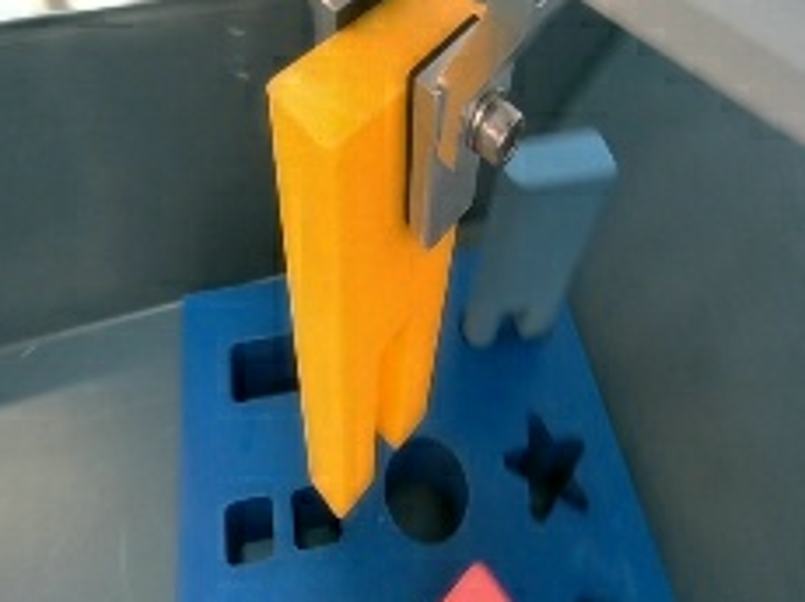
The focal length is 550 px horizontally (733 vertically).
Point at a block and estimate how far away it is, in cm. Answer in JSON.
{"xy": [369, 299], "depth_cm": 15.1}
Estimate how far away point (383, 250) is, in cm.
14.4
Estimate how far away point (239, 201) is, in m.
0.358
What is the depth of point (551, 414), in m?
0.299
